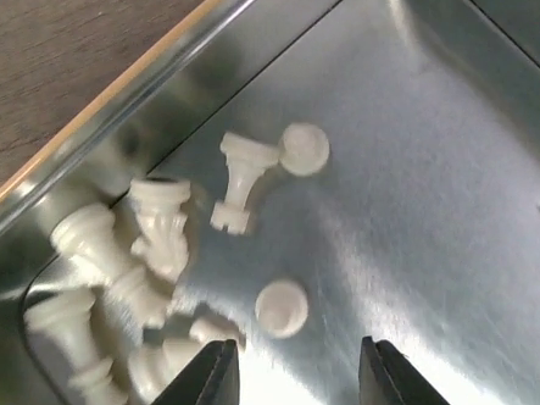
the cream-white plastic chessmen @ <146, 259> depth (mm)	146
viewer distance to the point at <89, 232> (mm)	141
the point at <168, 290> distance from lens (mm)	149
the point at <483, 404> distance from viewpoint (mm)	136
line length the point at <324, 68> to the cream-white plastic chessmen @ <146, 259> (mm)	81
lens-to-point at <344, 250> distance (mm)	145
